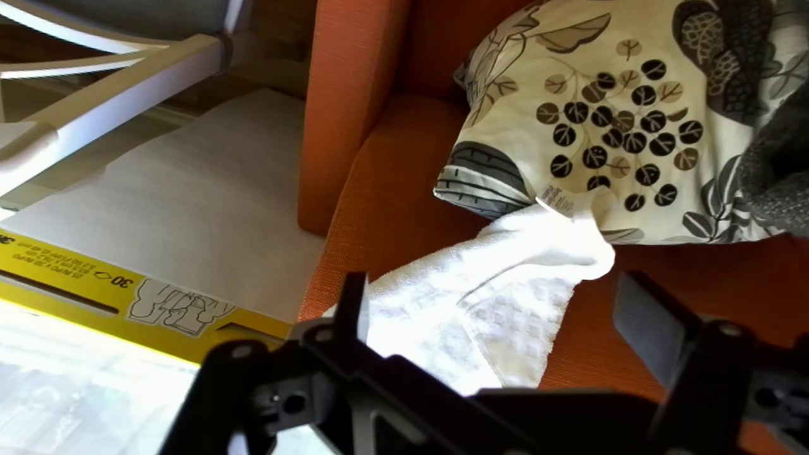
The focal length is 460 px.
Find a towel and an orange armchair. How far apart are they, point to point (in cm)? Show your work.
Towel: at (468, 307), depth ≈ 41.7 cm
Orange armchair: at (386, 109), depth ≈ 64.5 cm
Difference across the image ≈ 25.2 cm
Depth difference = 64.5 − 41.7 = 22.8 cm
Distance = √(difference across the image² + depth difference²) = √(25.2² + 22.8²) = 34.0 cm
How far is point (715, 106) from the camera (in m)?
0.413
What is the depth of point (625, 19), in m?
0.440
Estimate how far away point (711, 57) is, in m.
0.419
